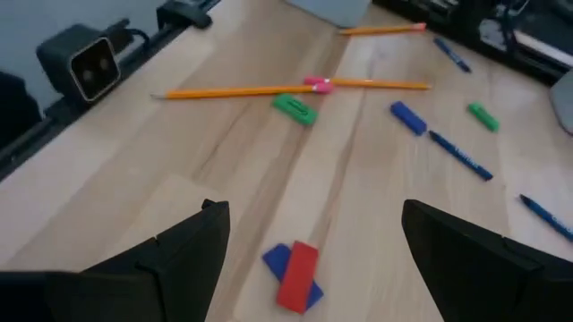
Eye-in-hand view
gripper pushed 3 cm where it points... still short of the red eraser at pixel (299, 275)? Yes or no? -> Yes
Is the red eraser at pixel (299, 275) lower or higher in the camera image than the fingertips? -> Lower
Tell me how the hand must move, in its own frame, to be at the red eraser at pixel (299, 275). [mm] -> 2 mm left, then 92 mm down, then 68 mm forward
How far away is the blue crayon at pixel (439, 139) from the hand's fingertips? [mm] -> About 294 mm
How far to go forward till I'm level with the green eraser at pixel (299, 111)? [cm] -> About 21 cm
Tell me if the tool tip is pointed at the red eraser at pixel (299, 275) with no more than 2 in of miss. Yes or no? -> No
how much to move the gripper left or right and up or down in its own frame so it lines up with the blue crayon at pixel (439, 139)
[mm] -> 170 mm right, then 39 mm down
